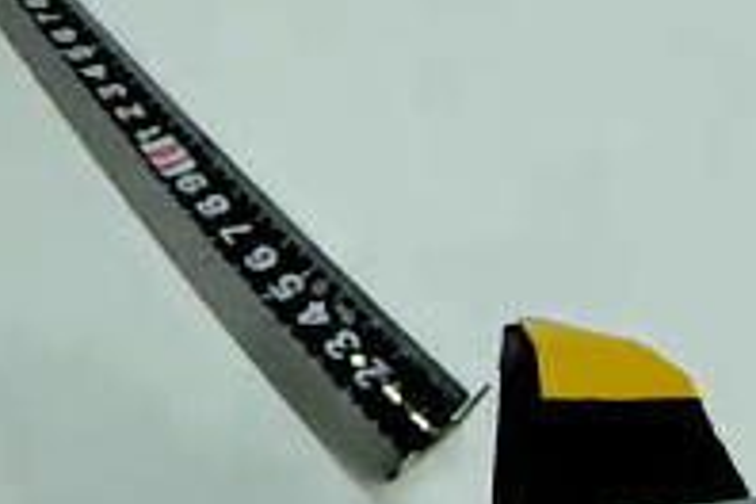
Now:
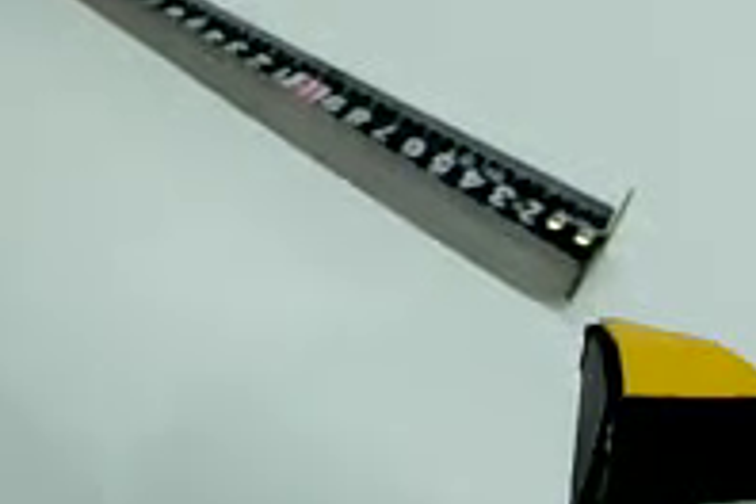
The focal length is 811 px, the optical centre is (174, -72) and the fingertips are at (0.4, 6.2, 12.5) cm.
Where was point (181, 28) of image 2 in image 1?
[64, 58]
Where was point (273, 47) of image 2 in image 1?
[150, 98]
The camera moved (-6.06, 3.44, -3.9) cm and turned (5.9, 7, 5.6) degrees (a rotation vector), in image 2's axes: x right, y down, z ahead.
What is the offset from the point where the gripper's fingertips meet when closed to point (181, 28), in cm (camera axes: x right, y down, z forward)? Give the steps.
Same point in image 1: (64, 58)
Lens distortion: small
Without the rotation = (64, 58) rotated by (-5.9, -7, -5.6) degrees = (-25, 165)
Parallax in x = -25 - 181 = -206 px
Pixels from centre = -25 - 174 = -199 px
Depth = (focal length * move right - pixels from centre * move ahead) / parallax = (811 * (-6.06) - (-199) * (-3.9)) / (-206) = (-4914.66 - 776.1) / (-206) = -5690.76 / (-206) = 27.6 cm
Right of the camera = (x - centre x) * depth / focal length = (181 - 174) * 27.6 / 811 = 0.2 cm
Down from the camera = (y - centre y) * depth / focal length = (28 - (-72)) * 27.6 / 811 = 3.4 cm
From the fingertips = (right, down, depth) - fingertips = (0.2, 3.4, 27.6) - (0.4, 6.2, 12.5) = (-0.2, -2.8, 15.1) cm
Would the fingertips close on that exact spot? no
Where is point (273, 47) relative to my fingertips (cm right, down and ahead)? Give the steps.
Same point in image 1: (150, 98)
Lens distortion: small
Without the rotation = (150, 98) rotated by (-5.9, -7, -5.6) degrees = (70, 196)
Parallax in x = 70 - 273 = -203 px
Pixels from centre = 70 - 174 = -104 px
Depth = (focal length * move right - pixels from centre * move ahead) / parallax = (811 * (-6.06) - (-104) * (-3.9)) / (-203) = (-4914.66 - 405.6) / (-203) = -5320.26 / (-203) = 26.2 cm
Right of the camera = (x - centre x) * depth / focal length = (273 - 174) * 26.2 / 811 = 3.2 cm
Down from the camera = (y - centre y) * depth / focal length = (47 - (-72)) * 26.2 / 811 = 3.8 cm
From the fingertips = (right, down, depth) - fingertips = (3.2, 3.8, 26.2) - (0.4, 6.2, 12.5) = (2.8, -2.4, 13.7) cm
Would the fingertips close on that exact spot? no
